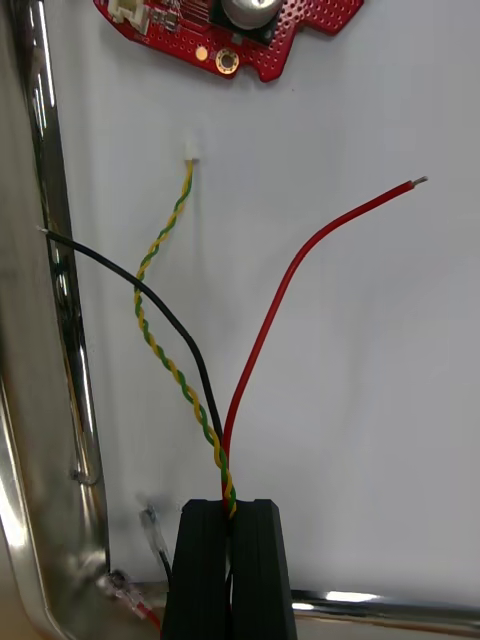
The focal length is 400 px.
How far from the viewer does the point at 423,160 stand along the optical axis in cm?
11.3

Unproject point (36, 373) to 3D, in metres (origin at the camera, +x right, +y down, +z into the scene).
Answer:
(-0.064, 0.018, 0.128)

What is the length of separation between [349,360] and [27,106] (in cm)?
12.6

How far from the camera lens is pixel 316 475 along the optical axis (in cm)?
15.3

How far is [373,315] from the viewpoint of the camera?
5.12 inches

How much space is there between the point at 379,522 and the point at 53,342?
14.4 centimetres

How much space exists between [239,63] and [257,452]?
12.9 cm

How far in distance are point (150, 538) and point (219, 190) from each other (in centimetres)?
14.8

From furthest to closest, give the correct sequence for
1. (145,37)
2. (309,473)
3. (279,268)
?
(309,473) > (279,268) > (145,37)

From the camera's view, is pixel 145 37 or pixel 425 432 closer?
pixel 145 37

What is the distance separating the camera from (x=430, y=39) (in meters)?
0.10

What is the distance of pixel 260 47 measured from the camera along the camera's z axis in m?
0.10

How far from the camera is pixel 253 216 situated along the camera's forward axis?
0.401 ft

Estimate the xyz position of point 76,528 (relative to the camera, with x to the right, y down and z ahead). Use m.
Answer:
(-0.063, 0.085, 0.158)

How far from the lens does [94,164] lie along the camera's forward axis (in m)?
0.12

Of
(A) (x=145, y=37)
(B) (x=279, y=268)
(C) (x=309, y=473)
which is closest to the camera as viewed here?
(A) (x=145, y=37)

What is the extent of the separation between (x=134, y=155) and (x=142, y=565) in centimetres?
17.1

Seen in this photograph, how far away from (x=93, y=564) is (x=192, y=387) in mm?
96

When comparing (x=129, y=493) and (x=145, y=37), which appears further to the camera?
(x=129, y=493)

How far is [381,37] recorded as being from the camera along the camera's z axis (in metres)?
0.10

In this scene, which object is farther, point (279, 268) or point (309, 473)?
point (309, 473)

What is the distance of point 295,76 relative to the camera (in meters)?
0.11

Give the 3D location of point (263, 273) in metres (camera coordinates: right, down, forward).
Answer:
(0.010, -0.015, 0.128)
